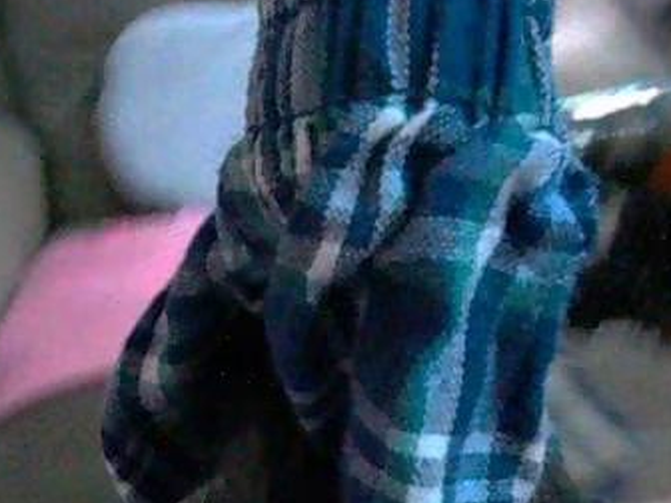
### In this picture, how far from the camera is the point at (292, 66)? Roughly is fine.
0.08 meters.

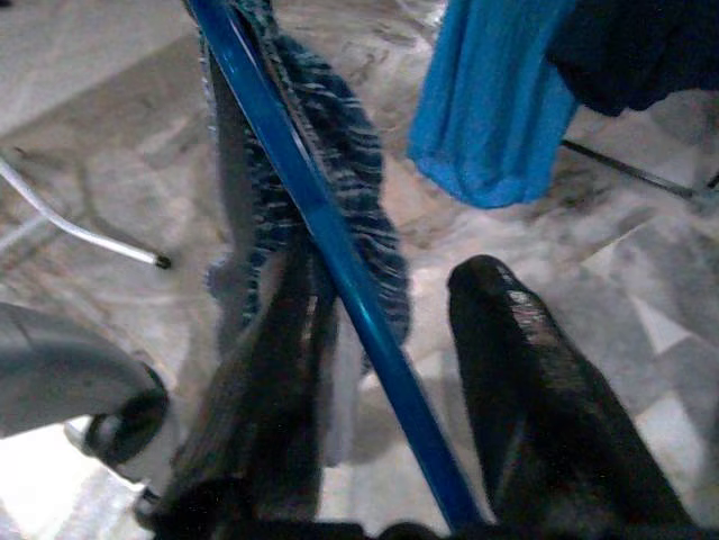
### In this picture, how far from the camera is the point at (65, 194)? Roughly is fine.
1.07 meters.

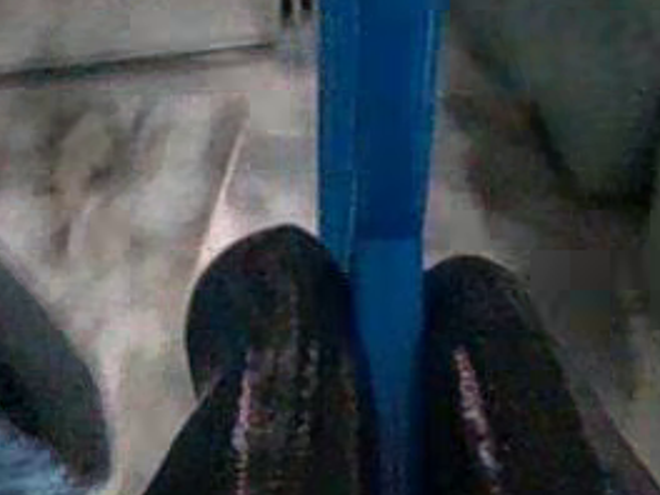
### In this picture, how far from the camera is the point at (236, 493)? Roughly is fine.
0.06 meters.

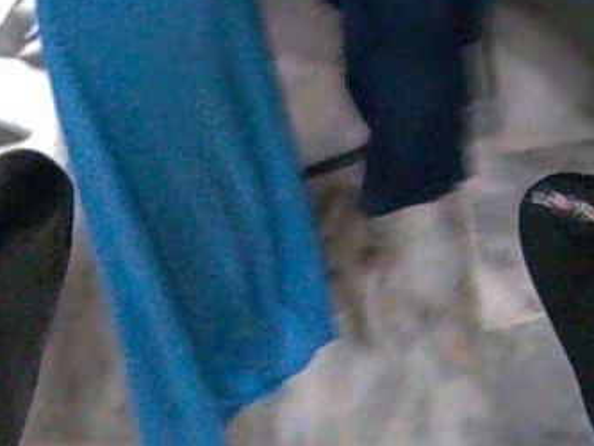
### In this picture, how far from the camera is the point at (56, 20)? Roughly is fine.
0.34 meters.

